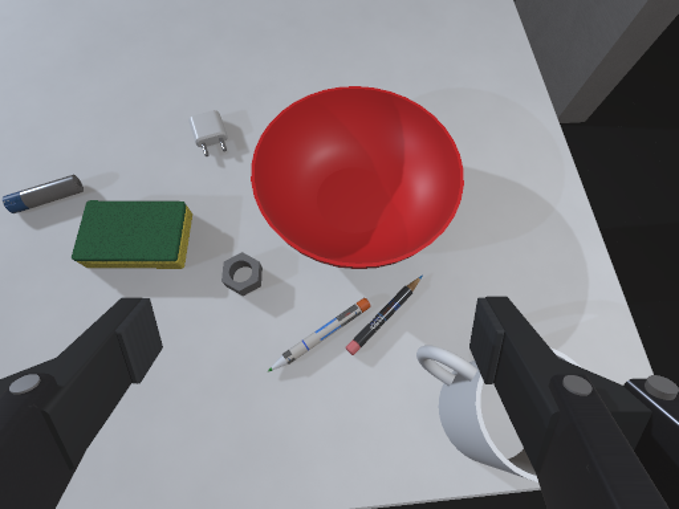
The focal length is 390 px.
<question>the depth at the bowl at (357, 176)? Give it in metres.</question>
<answer>0.404 meters</answer>
<question>How far apart, point to point, are the nut at (236, 265) and the pen at (382, 317)? Give it in metres.</question>
<answer>0.140 meters</answer>
<question>Determine whether the pen at (382, 317) is positioned farther from the camera than the plug at (208, 130).</question>
<answer>no</answer>
<question>Given the battery at (43, 194) and the spot at pixel (397, 62), return the one closer to the camera.</question>
<answer>the battery at (43, 194)</answer>
<question>In this picture, how far from the camera is the nut at (236, 265)? Give it in metres.</question>
<answer>0.360 meters</answer>
<question>Range to the spot at pixel (247, 200)? Give it in metres.</question>
<answer>0.396 meters</answer>
<question>The sponge at (133, 235): more than 0.6 meters from the lens or not?</question>
<answer>no</answer>
